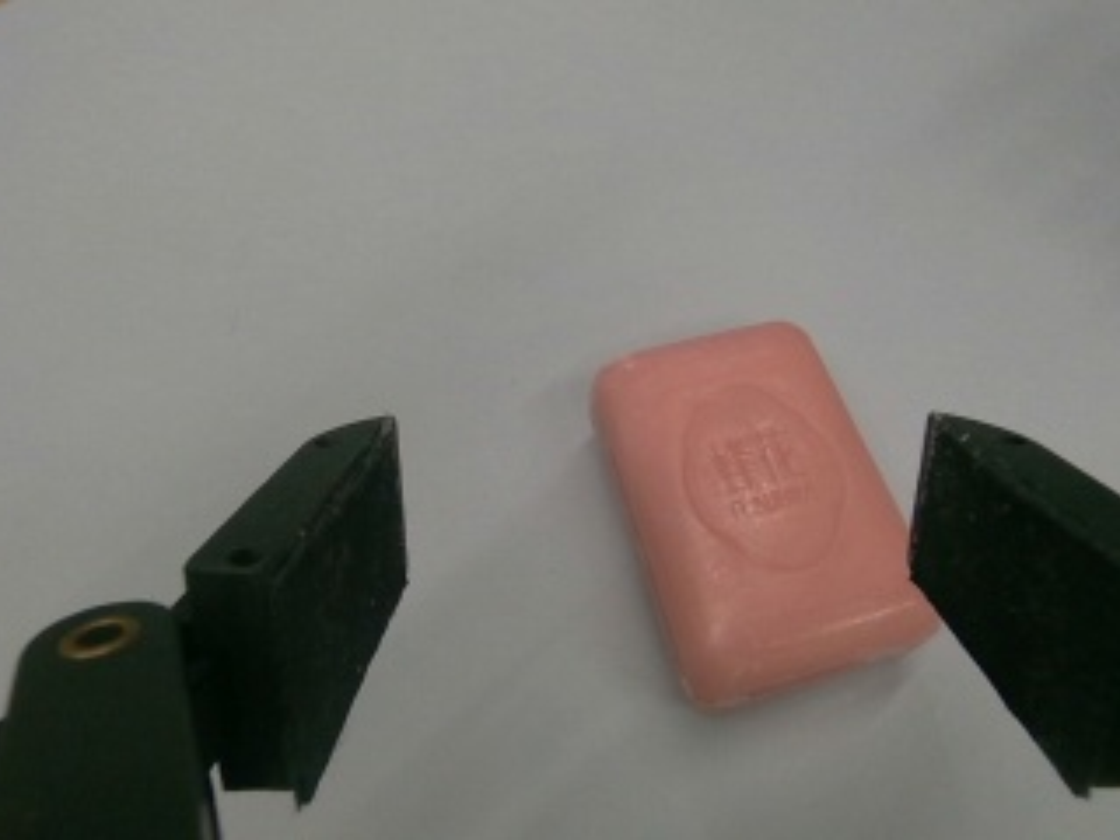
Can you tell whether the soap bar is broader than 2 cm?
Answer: yes
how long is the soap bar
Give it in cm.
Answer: 7.5
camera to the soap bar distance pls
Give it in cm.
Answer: 15.0
